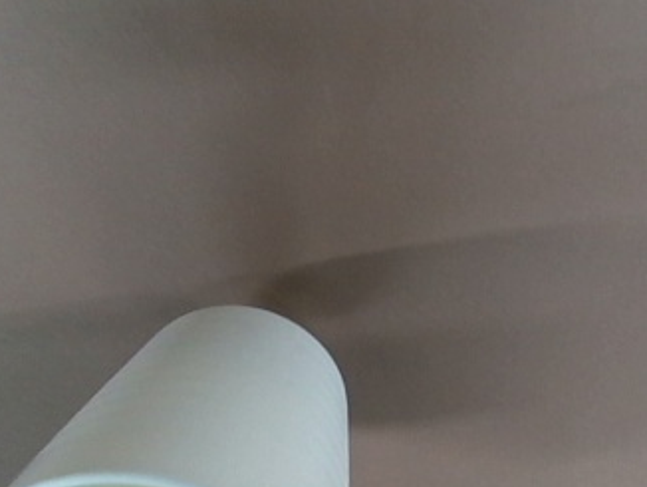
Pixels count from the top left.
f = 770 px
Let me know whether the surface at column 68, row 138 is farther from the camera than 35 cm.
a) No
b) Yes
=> a
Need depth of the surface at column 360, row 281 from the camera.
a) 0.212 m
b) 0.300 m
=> a
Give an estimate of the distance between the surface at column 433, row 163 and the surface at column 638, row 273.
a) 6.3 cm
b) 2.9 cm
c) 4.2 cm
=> a
